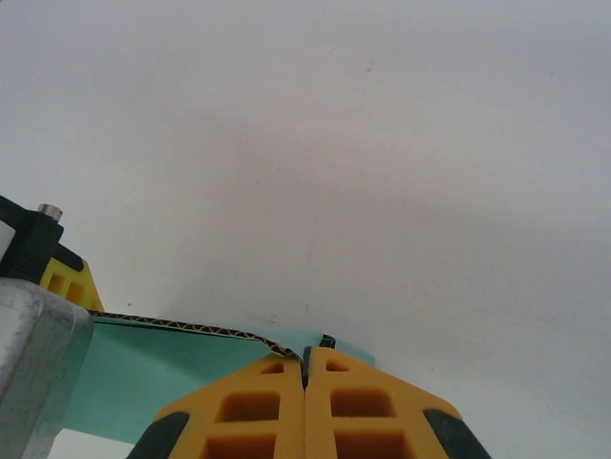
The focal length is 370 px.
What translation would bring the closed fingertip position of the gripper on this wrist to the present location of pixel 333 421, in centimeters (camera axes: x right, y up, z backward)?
(0.3, 0.4, 3.3)

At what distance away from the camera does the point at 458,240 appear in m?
0.21

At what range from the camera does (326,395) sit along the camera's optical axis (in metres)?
0.07

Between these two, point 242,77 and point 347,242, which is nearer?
point 347,242

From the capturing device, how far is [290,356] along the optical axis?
0.283 ft

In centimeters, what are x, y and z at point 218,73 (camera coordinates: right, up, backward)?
(-7.7, 13.4, -32.1)

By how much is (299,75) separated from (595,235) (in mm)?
224

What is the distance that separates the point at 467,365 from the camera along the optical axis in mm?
187

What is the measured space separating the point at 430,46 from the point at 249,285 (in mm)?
211

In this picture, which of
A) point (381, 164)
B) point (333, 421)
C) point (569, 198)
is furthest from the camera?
point (381, 164)

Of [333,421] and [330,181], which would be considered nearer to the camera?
[333,421]

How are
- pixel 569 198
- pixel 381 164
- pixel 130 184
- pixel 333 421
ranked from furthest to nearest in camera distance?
pixel 130 184
pixel 381 164
pixel 569 198
pixel 333 421

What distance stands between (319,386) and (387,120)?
216 millimetres

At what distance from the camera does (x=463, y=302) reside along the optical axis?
0.20 m

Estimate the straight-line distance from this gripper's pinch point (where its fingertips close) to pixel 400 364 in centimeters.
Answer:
11.9

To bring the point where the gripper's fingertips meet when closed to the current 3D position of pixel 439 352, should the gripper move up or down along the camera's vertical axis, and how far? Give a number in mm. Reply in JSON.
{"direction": "down", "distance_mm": 28}

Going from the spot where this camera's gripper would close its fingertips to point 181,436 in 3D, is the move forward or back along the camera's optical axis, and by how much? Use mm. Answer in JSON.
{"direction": "back", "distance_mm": 36}

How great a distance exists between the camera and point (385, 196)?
0.768 feet

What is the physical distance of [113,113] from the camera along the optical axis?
34.1cm

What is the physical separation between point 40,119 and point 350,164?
1.079 feet

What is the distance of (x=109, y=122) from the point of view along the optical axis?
338 millimetres

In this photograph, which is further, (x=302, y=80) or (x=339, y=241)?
(x=302, y=80)

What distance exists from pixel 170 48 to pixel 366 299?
30.3 cm

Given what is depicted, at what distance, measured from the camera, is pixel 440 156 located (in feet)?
0.77

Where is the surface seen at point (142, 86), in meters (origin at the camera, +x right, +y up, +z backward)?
(-0.153, 0.132, -0.343)

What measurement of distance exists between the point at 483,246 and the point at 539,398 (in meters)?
0.08

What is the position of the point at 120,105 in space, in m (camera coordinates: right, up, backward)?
(-0.173, 0.114, -0.342)
